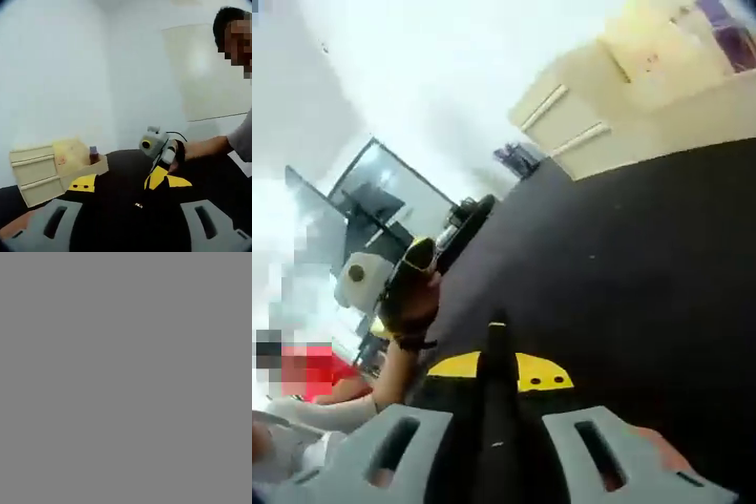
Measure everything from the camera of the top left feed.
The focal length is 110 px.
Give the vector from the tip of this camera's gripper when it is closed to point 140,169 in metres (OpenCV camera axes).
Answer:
(0.053, 0.116, 0.274)

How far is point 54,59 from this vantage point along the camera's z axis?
428mm

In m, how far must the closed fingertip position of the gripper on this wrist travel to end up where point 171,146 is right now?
0.147

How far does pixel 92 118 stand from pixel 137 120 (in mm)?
300

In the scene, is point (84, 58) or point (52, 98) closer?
point (52, 98)

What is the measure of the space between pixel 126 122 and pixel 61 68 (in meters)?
0.557

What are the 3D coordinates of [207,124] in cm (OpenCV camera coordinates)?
(47.6, -0.8, 52.3)

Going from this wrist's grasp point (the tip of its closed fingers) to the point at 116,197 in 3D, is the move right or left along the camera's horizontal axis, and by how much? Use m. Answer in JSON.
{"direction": "left", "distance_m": 0.027}

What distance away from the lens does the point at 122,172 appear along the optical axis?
405 mm

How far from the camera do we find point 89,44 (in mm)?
646

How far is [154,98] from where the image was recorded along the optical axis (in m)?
0.674

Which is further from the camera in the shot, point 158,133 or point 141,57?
point 141,57

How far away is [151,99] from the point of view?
68.5cm

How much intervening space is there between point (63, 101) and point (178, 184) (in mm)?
582

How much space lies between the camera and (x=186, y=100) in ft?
1.889

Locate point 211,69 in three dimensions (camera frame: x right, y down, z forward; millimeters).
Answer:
(523, -354, 466)

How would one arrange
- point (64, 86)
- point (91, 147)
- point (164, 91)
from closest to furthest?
point (91, 147) < point (64, 86) < point (164, 91)

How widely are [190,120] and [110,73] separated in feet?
2.249

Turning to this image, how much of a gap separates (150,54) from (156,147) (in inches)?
26.68

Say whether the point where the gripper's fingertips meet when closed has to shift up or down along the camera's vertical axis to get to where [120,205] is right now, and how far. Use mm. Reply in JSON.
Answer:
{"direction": "down", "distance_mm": 124}

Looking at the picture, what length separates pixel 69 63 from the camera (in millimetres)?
515

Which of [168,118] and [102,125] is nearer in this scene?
[168,118]

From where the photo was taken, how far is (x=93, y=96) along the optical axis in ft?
2.241

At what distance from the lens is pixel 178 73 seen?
0.579 meters

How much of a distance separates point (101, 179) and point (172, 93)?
59.6 cm

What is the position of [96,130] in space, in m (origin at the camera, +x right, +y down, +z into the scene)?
(-0.187, 0.028, 0.683)

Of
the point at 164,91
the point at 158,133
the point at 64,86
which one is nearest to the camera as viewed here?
the point at 158,133
